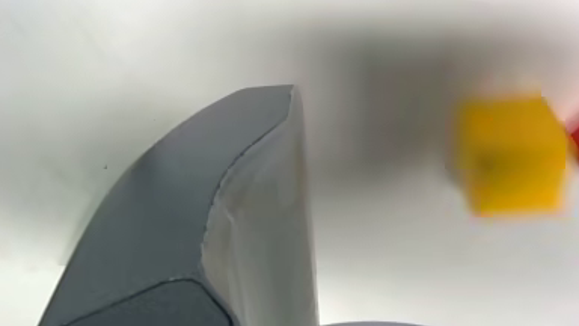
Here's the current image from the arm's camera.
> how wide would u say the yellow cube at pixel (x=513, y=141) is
4.5 cm.
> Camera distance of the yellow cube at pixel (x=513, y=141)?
24.7 cm.
